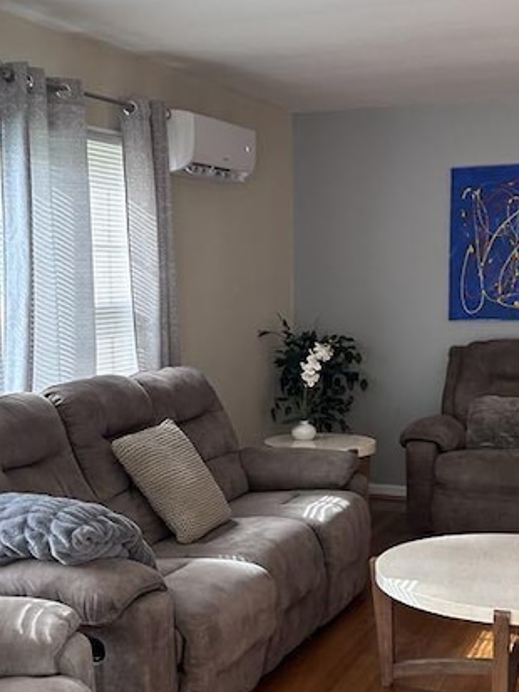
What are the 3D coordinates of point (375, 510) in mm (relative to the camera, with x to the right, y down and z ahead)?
(671, 949, 6429)

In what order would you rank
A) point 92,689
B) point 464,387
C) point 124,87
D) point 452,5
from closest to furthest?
1. point 92,689
2. point 452,5
3. point 124,87
4. point 464,387

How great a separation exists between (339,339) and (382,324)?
0.44 m

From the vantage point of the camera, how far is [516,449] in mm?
5729

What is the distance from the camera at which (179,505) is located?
3.97 meters

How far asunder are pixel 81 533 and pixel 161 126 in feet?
8.30

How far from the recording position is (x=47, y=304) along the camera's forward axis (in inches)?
167

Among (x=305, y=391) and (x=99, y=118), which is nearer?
(x=99, y=118)

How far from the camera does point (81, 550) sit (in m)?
2.96

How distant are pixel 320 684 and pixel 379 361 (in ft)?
10.6

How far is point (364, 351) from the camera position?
22.3ft

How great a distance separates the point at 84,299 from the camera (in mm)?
4421

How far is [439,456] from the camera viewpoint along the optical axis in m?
5.64

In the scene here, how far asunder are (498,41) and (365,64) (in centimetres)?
67

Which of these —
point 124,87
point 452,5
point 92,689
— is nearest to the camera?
point 92,689

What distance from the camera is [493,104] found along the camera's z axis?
252 inches

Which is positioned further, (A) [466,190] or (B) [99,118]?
(A) [466,190]

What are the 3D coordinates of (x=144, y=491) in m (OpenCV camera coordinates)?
(-0.41, 0.52, 3.99)

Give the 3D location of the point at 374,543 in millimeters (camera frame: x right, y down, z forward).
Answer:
(576, 994, 5590)

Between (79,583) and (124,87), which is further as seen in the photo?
(124,87)

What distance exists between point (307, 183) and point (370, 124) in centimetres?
51

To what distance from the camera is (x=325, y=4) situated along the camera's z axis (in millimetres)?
4018

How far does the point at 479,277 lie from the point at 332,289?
0.90 meters
